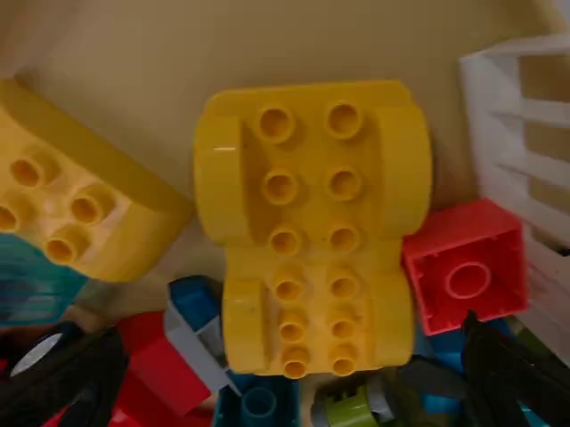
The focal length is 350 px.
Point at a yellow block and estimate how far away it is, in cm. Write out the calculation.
Location: (81, 197)
Opposite edges: (31, 242), (102, 138)
Size in pixels = √((102 - 31)² + (242 - 138)²) = 126 px
Physical size ≈ 3.5 cm
Distance = focal length · physical size / size in pixels = 350 · 3.5 / 126 = 9.7 cm
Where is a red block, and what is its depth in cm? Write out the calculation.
Location: (468, 271)
Opposite edges: (410, 281), (524, 249)
Size in pixels = √((524 - 410)² + (281 - 249)²) = 118 px
Physical size ≈ 3.3 cm
Distance = focal length · physical size / size in pixels = 350 · 3.3 / 118 = 9.8 cm
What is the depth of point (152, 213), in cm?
9.8
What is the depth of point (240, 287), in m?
0.104
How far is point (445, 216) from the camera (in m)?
0.109
